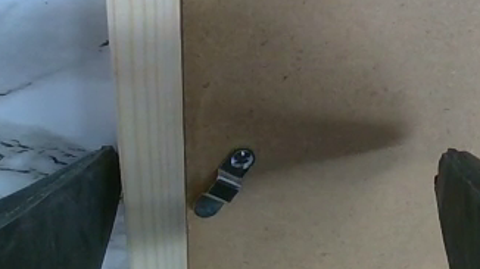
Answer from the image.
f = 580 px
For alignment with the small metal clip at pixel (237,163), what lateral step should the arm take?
About 1.2 centimetres to the left.
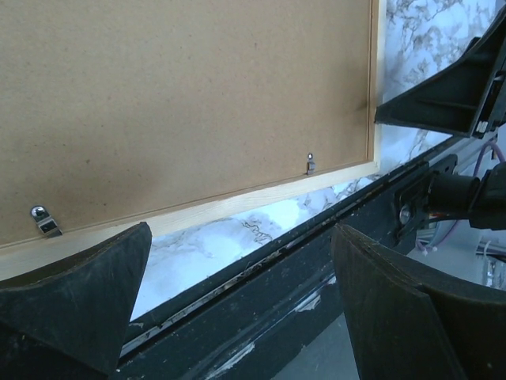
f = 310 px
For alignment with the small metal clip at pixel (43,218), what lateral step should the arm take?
About 11.6 centimetres to the left.
